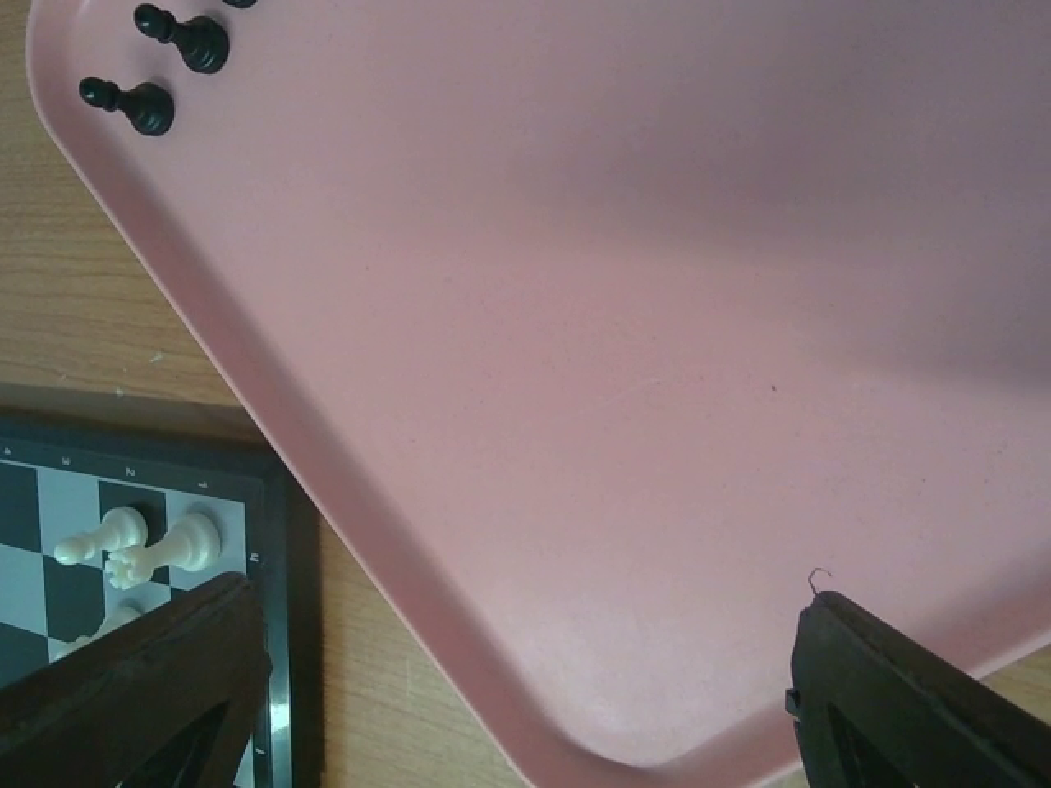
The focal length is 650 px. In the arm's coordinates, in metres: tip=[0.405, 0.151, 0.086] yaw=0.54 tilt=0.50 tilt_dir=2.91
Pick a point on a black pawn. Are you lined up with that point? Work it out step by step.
Black pawn: pixel (148, 105)
Going straight down, the gripper lands at: (638, 499)
Offset right in the picture ≈ -0.151 m
Offset up in the picture ≈ 0.110 m
Picture right, in the arm's axes = (cos(yaw), sin(yaw)) = (cos(0.54), sin(0.54)) = (0.858, 0.514)
Picture up, in the arm's axes = (-sin(yaw), cos(yaw)) = (-0.514, 0.858)
Move = offset right × picture right + offset up × picture up = -0.151 × (0.858, 0.514) + 0.110 × (-0.514, 0.858) = (-0.186, 0.017) m
Target = tip + move = (0.405, 0.151) + (-0.186, 0.017) = (0.219, 0.168) m
Length of the move = √((-0.186)² + 0.017²) = 0.187 m
Lined up (within 0.02 m)? 0.187 ≥ 0.02, so no
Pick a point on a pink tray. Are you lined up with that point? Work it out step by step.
Pink tray: pixel (629, 312)
Going straight down, the gripper lands at: (638, 499)
Offset right in the picture ≈ -0.003 m
Offset up in the picture ≈ 0.046 m
Picture right, in the arm's axes = (cos(yaw), sin(yaw)) = (cos(0.54), sin(0.54)) = (0.858, 0.514)
Picture up, in the arm's axes = (-sin(yaw), cos(yaw)) = (-0.514, 0.858)
Move = offset right × picture right + offset up × picture up = -0.003 × (0.858, 0.514) + 0.046 × (-0.514, 0.858) = (-0.026, 0.038) m
Target = tip + move = (0.405, 0.151) + (-0.026, 0.038) = (0.379, 0.189) m
Length of the move = √((-0.026)² + 0.038²) = 0.046 m
Lined up (within 0.02 m)? 0.046 ≥ 0.02, so no
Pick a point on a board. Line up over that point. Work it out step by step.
Board: pixel (63, 476)
Going straight down, the gripper lands at: (638, 499)
Offset right in the picture ≈ -0.197 m
Offset up in the picture ≈ -0.009 m (measured in the arm's xy plane; from this camera angle, the point appears above the landing spot)
Picture right, in the arm's axes = (cos(yaw), sin(yaw)) = (cos(0.54), sin(0.54)) = (0.858, 0.514)
Picture up, in the arm's axes = (-sin(yaw), cos(yaw)) = (-0.514, 0.858)
Move = offset right × picture right + offset up × picture up = -0.197 × (0.858, 0.514) + (-0.009) × (-0.514, 0.858) = (-0.164, -0.109) m
Target = tip + move = (0.405, 0.151) + (-0.164, -0.109) = (0.241, 0.042) m
Length of the move = √((-0.164)² + (-0.109)²) = 0.197 m
Lined up before moving (within 0.02 m)? 0.197 ≥ 0.02, so no
